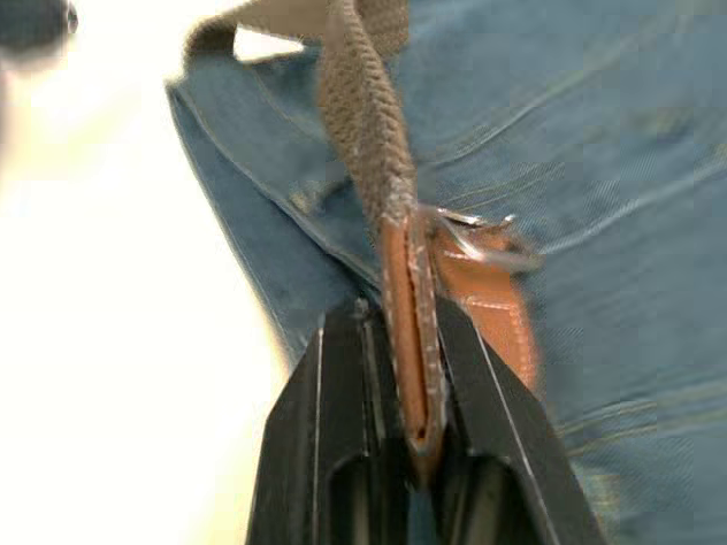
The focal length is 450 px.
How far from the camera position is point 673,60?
192 mm

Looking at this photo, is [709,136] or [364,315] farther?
[709,136]

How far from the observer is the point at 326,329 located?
7.1cm

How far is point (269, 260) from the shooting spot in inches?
7.24

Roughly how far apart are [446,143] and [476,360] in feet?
0.46

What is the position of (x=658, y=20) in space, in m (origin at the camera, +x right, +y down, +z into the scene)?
(0.140, -0.120, 0.209)

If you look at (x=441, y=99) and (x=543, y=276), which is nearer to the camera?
(x=543, y=276)

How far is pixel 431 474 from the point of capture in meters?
0.06

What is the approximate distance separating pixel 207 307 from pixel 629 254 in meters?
0.16

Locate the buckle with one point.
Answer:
(472, 233)

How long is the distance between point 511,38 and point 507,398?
0.704ft

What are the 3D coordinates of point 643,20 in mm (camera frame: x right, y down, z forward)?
(134, -121, 211)

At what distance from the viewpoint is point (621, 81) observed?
193 millimetres

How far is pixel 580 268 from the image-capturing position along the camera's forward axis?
0.478 feet

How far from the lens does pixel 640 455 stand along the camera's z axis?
0.11 meters

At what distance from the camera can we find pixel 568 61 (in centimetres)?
20.5

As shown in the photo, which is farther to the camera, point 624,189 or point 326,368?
point 624,189

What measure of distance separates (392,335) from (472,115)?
0.16 meters
